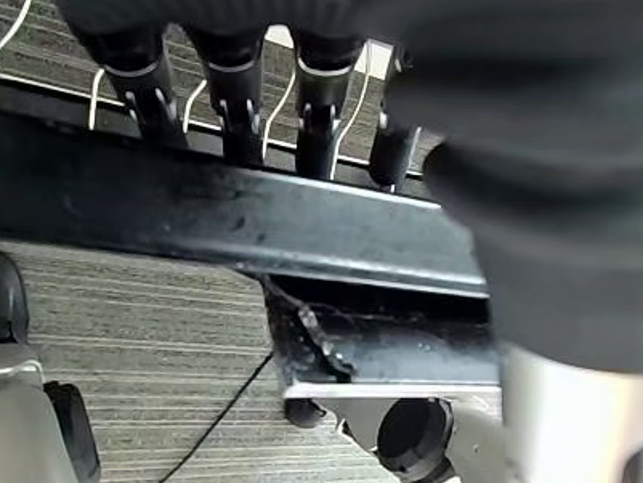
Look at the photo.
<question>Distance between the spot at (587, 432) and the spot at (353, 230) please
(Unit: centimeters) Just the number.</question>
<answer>6</answer>
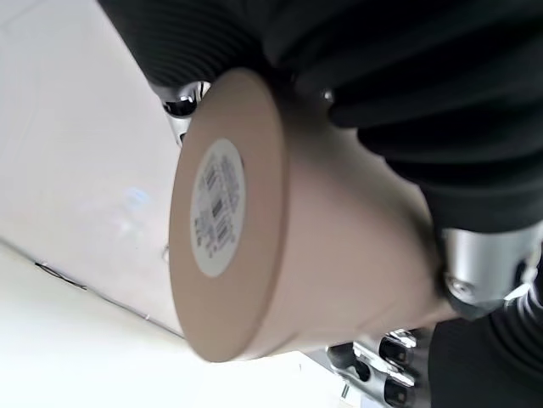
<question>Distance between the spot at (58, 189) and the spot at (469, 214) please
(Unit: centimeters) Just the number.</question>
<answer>72</answer>
